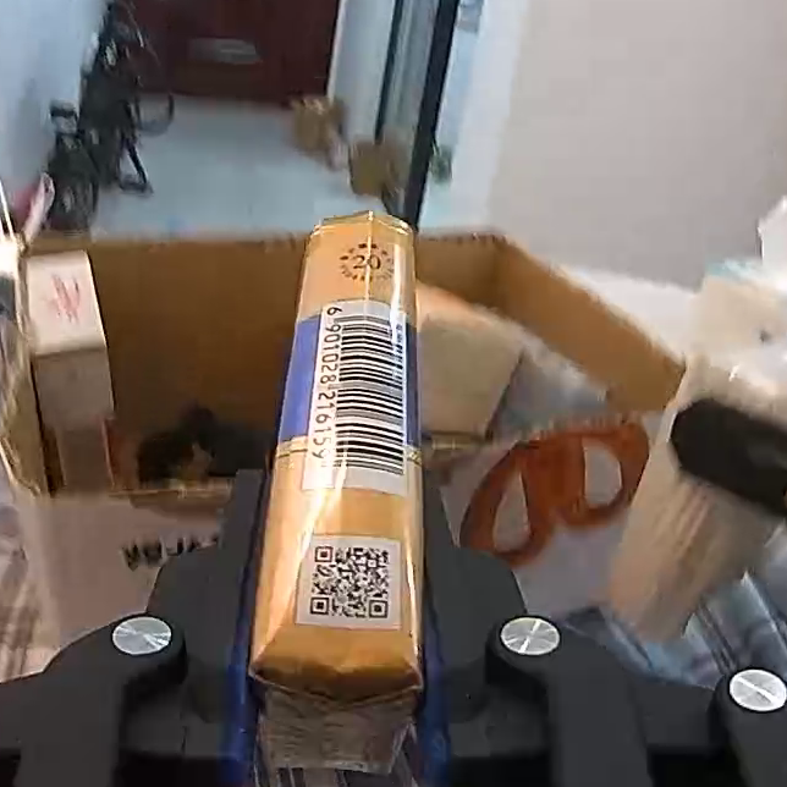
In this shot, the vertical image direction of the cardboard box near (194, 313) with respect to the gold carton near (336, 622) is up.
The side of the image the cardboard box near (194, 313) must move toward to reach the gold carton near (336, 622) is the right.
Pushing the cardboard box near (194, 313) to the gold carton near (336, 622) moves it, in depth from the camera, closer
